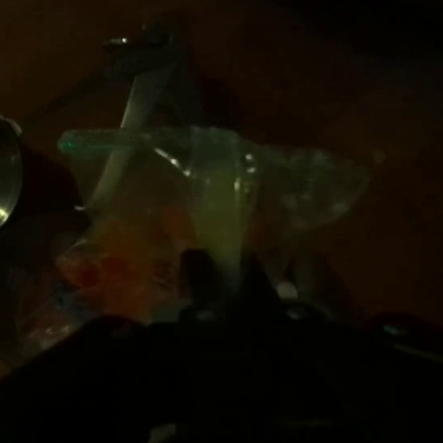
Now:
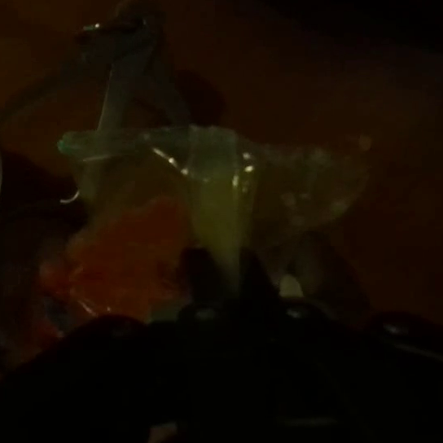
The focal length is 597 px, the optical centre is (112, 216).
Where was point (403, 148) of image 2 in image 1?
[416, 163]
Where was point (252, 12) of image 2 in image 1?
[281, 19]
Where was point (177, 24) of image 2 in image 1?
[203, 29]
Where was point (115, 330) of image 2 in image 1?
on the gripper
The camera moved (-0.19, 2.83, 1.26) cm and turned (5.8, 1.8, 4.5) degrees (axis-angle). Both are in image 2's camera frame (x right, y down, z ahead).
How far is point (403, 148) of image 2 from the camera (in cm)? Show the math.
Match in image 1: (416, 163)
Lens distortion: small
With the camera's turn undone = (416, 163) rotated by (-5.8, -1.8, -4.5) degrees = (388, 201)
Parallax in y = 201 - 148 = 53 px
Pixels from centre = 201 - 216 = -15 px
Depth = (focal length * move down - pixels from centre * move ahead) / parallax = (597 * 2.83 - (-15) * 1.26) / 53 = (1689.51 - (-18.9)) / 53 = 1708.41 / 53 = 32.2 cm
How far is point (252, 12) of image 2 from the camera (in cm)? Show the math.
Match in image 1: (281, 19)
Lens distortion: small
With the camera's turn undone = (281, 19) rotated by (-5.8, -1.8, -4.5) degrees = (243, 74)
Parallax in y = 74 - 12 = 62 px
Pixels from centre = 74 - 216 = -142 px
Depth = (focal length * move down - pixels from centre * move ahead) / parallax = (597 * 2.83 - (-142) * 1.26) / 62 = (1689.51 - (-178.92)) / 62 = 1868.43 / 62 = 30.1 cm
